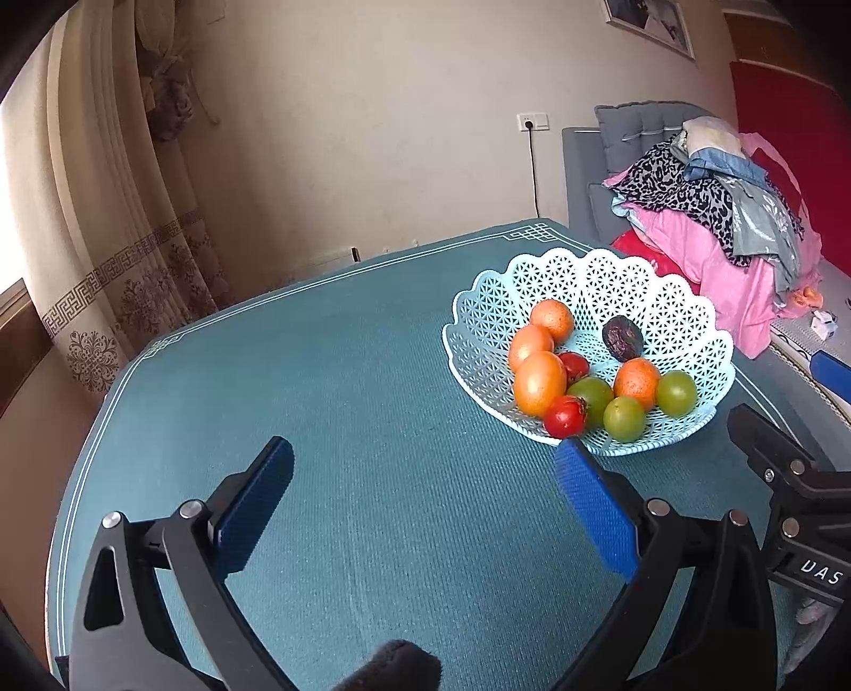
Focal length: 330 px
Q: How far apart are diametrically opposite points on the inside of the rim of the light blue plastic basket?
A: 8.3 inches
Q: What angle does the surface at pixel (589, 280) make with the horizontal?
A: 55°
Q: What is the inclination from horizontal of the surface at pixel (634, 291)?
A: 54°
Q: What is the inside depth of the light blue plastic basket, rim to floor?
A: 2.1 inches
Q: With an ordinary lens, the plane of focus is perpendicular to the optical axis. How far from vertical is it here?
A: 38°
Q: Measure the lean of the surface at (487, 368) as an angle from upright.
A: 50°
